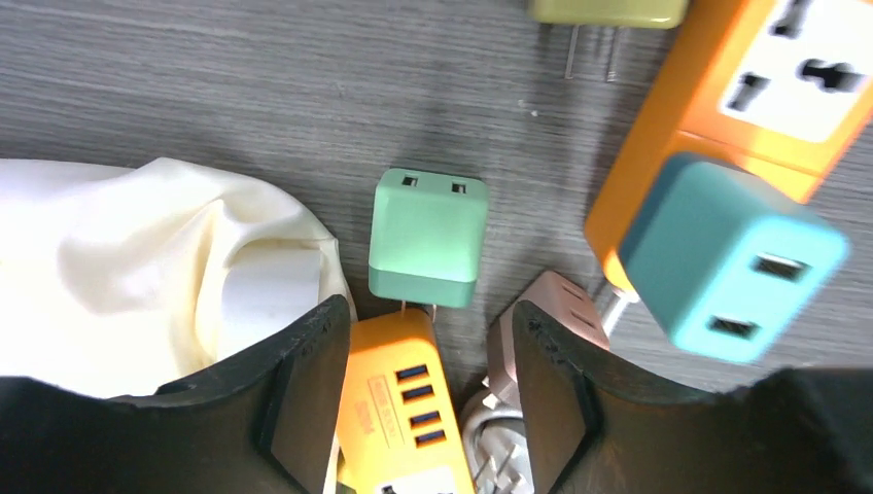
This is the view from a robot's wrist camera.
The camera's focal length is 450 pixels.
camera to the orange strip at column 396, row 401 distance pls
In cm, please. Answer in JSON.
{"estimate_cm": 17.7}
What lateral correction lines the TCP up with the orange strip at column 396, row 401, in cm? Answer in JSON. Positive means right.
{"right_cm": -1.3}
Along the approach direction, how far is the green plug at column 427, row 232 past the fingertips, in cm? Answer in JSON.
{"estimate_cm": 2.3}
